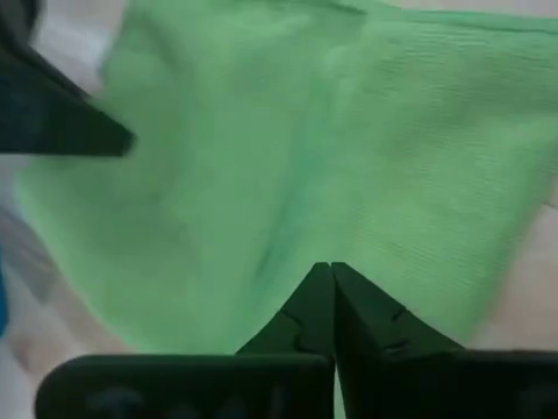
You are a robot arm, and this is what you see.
Work out how far the point at (79, 111) is from the camera's viewpoint.
1) 15.9 cm 2) 26.1 cm
1
I'd like the distance from the camera to the point at (0, 183).
1) 31.0 cm 2) 21.1 cm
1
Guess how far the point at (38, 55) is from the lens.
1) 17.0 cm 2) 24.3 cm 3) 35.0 cm 4) 50.2 cm
1
Now find how far the point at (0, 183) is from the point at (79, 111).
1) 101.1 cm 2) 45.9 cm 3) 20.9 cm 4) 9.5 cm
3
How far off is the point at (431, 314) from whoever took this picture?
1) 34.3 cm 2) 13.2 cm 3) 21.3 cm
2
Could you tell me how far apart the point at (465, 208) and the point at (431, 314) really are?
1) 3.9 cm 2) 6.2 cm
1
I need the depth offset of the point at (228, 201) relative to the point at (465, 208), please.
1) 5.1 cm 2) 7.2 cm
1
Work out how far the point at (38, 55) is from the point at (396, 268).
1) 17.8 cm 2) 26.4 cm
1
